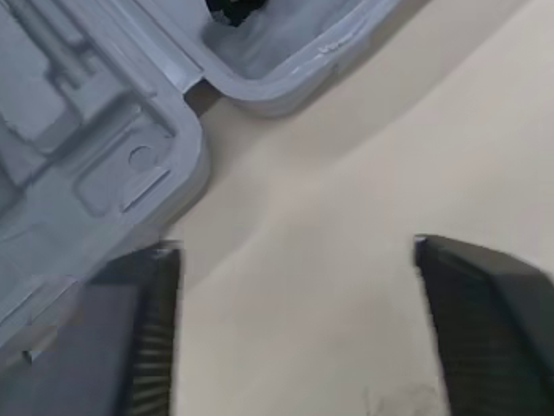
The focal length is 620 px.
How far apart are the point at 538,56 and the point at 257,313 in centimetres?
10.0

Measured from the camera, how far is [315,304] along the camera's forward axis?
0.16 m

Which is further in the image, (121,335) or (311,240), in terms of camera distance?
(311,240)

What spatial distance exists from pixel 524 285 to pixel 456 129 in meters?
0.09

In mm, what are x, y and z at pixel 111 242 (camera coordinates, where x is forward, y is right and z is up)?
(152, -41, -8)

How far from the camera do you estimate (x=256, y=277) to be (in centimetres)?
16.5

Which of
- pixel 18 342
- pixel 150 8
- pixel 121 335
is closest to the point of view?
pixel 121 335

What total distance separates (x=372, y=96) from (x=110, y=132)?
73 mm

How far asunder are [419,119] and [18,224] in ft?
0.37

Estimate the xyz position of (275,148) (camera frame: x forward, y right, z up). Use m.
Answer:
(0.173, -0.001, 0.016)

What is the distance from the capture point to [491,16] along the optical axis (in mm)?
174

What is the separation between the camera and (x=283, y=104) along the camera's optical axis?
16.2 centimetres

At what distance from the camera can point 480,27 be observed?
17.3 cm

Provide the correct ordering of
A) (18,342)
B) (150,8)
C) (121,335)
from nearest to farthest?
(121,335) → (18,342) → (150,8)

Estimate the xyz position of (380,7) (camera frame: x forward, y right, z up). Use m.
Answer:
(0.159, 0.026, 0.051)

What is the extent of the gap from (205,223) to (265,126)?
32 millimetres

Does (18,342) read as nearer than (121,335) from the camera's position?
No

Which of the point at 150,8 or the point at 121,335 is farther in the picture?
the point at 150,8

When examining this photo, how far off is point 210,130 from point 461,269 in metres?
0.10

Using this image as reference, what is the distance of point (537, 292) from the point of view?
0.08 m

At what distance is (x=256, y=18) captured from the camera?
0.18 meters

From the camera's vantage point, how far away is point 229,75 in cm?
16.3

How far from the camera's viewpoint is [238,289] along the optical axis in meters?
0.17
